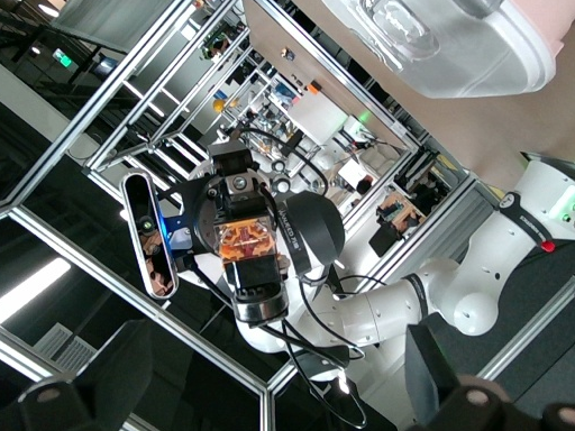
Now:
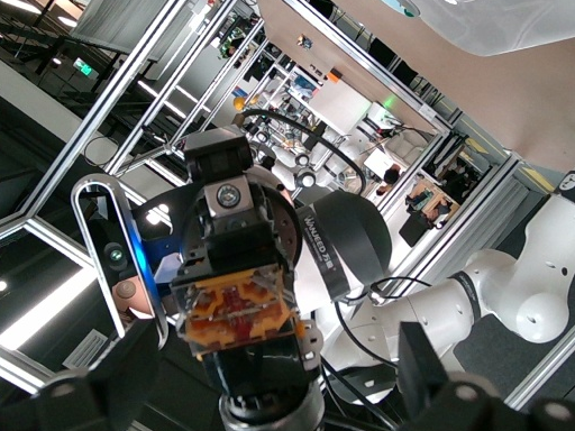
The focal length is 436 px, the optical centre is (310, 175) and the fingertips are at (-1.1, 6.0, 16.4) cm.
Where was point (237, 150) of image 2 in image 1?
[244, 157]
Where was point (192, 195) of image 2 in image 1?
[202, 186]
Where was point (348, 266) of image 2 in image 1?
[311, 248]
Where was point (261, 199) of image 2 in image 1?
[257, 186]
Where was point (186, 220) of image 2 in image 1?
[199, 203]
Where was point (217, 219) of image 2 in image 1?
[233, 195]
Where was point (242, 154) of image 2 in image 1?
[246, 159]
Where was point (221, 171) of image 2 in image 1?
[235, 169]
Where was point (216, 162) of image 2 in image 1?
[231, 163]
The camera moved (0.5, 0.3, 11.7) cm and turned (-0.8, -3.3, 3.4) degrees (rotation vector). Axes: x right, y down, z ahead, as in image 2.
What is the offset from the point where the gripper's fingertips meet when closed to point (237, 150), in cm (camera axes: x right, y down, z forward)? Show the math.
In image 1: (244, 157)
Lens distortion: small
Corrected for the turn = (244, 157) rotated by (0.8, 3.3, -3.4) degrees = (268, 154)
Disparity in x = 268 − 237 = 31 px
Pixels from centre = 268 − 310 = -42 px
Depth = (focal length × move right − pixels from centre × move ahead) / disparity = (436 × 0.5 − (-42) × 11.7) / 31 = (218 − (-491.4)) / 31 = 709.4 / 31 = 22.9 cm
Right of the camera = (x − centre x) × depth / focal length = (237 − 310) × 22.9 / 436 = -3.8 cm
Down from the camera = (y − centre y) × depth / focal length = (150 − 175) × 22.9 / 436 = -1.3 cm
Offset = (right, down, depth) − fingertips = (-3.8, -1.3, 22.9) − (-1.1, 6.0, 16.4) = (-2.7, -7.3, 6.5) cm
Is that point where the fingertips would close? no
